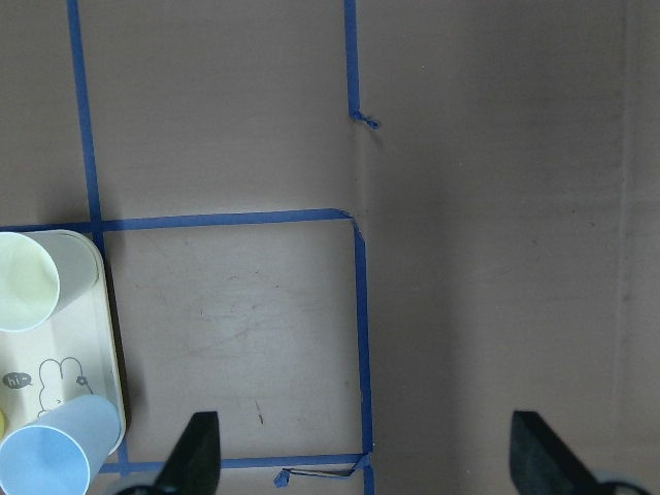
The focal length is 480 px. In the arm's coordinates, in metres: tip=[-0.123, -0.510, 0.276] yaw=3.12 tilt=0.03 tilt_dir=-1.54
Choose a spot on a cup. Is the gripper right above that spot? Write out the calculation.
Cup: pixel (54, 456)
Where the gripper would land: (349, 285)
Error right in the image ≈ -0.274 m
Error up in the image ≈ -0.149 m
Image right, in the arm's axes = (cos(yaw), sin(yaw)) = (cos(3.12), sin(3.12)) = (-1.000, 0.022)
Image up, in the arm's axes = (-sin(yaw), cos(yaw)) = (-0.022, -1.000)
Move = error right · image right + error up · image up = -0.274 · (-1.000, 0.022) + (-0.149) · (-0.022, -1.000) = (0.277, 0.143) m
New position = tip + move = (-0.123, -0.510) + (0.277, 0.143) = (0.154, -0.367) m
Distance to move = √(0.277² + 0.143²) = 0.312 m
Lined up (within 0.02 m)? 0.312 ≥ 0.02, so no
